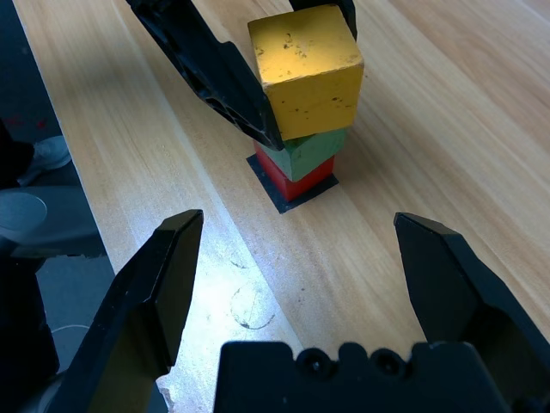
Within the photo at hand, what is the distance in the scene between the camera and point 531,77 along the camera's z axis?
0.853 feet

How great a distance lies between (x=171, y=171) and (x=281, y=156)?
11.4cm

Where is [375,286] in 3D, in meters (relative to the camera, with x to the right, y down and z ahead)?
(0.068, 0.052, 0.216)

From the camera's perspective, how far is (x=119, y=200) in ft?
0.848

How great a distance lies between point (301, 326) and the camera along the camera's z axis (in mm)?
212

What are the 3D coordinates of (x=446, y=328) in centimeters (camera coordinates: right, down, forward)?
(4.8, 3.3, 9.1)

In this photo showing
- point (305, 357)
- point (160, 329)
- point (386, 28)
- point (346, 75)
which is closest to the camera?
point (305, 357)

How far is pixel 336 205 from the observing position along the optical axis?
0.239m

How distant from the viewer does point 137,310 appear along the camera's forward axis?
7.7 centimetres

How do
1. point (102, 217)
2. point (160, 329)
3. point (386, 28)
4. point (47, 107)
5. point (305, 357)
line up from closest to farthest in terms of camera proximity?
point (305, 357) → point (160, 329) → point (102, 217) → point (386, 28) → point (47, 107)

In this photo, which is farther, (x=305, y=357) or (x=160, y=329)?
(x=160, y=329)

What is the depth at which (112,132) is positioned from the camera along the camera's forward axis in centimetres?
28.3

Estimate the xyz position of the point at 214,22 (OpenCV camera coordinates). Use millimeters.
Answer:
(-52, -173, 317)

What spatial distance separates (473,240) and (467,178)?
4.5 cm

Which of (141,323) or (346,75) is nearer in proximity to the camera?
(141,323)

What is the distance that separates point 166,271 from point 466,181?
0.735ft

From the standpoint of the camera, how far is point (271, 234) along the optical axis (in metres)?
0.236

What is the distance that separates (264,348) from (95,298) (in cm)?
108.1

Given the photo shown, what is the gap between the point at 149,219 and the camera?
250 mm

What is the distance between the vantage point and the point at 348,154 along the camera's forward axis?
253mm

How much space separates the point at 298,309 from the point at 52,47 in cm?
33.7

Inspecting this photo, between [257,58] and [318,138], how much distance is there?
0.180 ft
